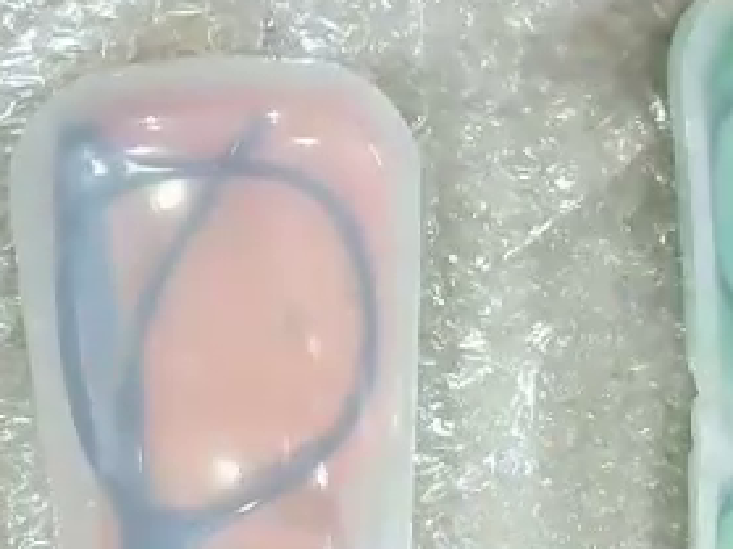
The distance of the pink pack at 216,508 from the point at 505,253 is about 72 mm.
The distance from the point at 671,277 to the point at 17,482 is 134 mm.
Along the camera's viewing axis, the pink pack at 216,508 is 174 mm out.
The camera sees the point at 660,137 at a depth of 168 mm.
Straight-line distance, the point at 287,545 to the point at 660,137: 105 mm.
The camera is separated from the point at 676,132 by 157 mm.
